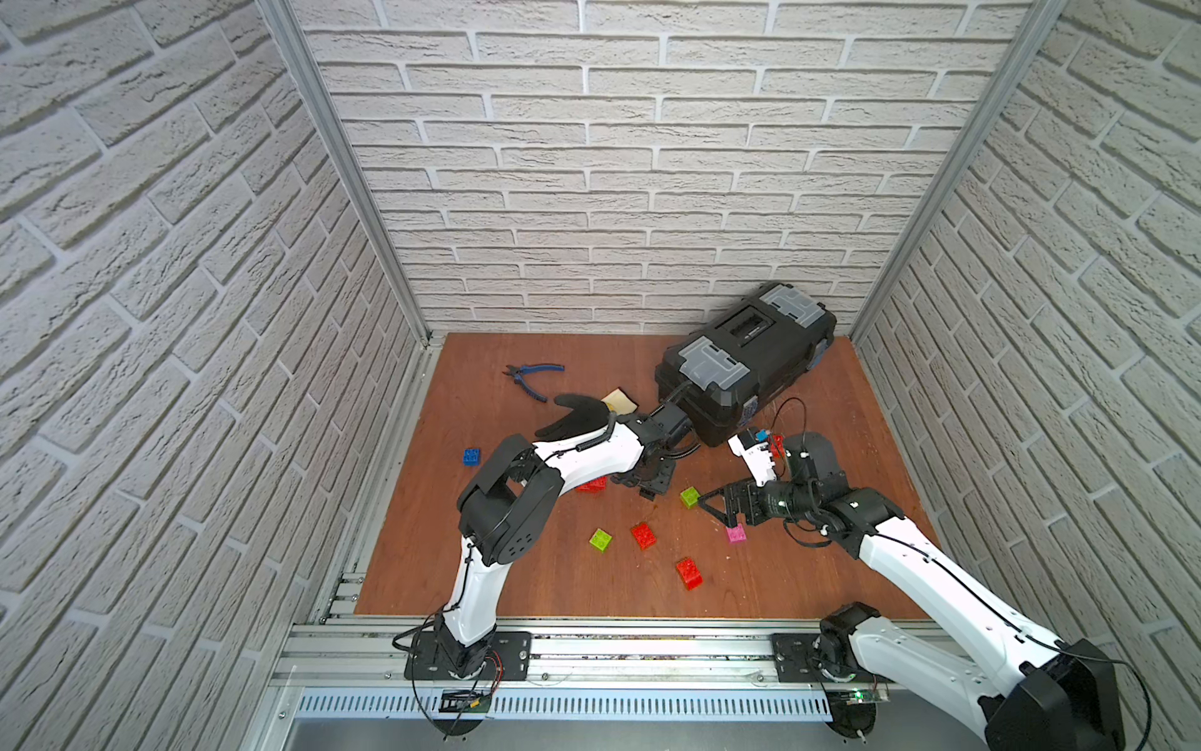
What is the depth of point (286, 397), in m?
0.749
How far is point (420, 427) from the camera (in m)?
1.049
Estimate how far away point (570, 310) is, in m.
1.214
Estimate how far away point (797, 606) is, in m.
0.816
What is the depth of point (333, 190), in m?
0.876
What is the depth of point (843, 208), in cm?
99.4
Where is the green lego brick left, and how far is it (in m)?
(600, 539), 0.868 m
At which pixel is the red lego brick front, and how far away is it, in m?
(690, 573), 0.832 m
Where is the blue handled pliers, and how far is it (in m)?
(518, 373), 1.125 m
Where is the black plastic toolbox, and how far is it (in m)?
(769, 335), 0.998 m
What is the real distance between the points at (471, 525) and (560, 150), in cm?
72.3
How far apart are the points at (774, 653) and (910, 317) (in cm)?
78.8
